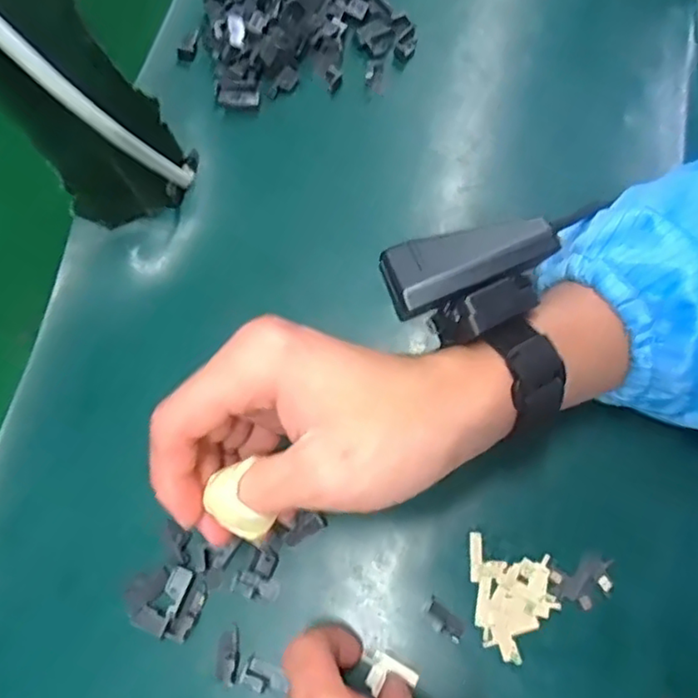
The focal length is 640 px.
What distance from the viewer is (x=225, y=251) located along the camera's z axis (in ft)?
1.24

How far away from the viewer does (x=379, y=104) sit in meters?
0.40

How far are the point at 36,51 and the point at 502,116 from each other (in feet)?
0.84

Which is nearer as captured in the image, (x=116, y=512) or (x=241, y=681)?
(x=241, y=681)

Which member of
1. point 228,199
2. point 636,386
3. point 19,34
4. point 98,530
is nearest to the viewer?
point 19,34

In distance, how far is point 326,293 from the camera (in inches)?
15.19

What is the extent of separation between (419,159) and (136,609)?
0.29 metres

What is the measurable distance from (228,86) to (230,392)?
0.25 m

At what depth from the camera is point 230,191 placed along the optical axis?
38.7 cm

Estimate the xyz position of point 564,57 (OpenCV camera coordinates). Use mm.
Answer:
(135, -183, 390)

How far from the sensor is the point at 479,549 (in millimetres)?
302

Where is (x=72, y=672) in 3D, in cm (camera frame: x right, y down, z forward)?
(-12.4, 14.5, 29.4)

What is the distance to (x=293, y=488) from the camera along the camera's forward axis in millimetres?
222

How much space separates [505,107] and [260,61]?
0.506 feet

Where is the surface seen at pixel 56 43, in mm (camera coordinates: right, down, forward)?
(-120, -126, 267)

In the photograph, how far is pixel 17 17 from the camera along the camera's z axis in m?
0.25

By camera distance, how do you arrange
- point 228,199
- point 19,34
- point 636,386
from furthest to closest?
1. point 228,199
2. point 636,386
3. point 19,34

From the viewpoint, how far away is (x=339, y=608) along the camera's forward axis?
29.9 cm

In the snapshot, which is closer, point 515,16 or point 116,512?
point 116,512

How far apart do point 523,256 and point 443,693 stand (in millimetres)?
195

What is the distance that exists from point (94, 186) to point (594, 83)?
0.992ft

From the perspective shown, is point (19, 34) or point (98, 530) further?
point (98, 530)

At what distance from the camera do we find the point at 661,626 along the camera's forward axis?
281 millimetres
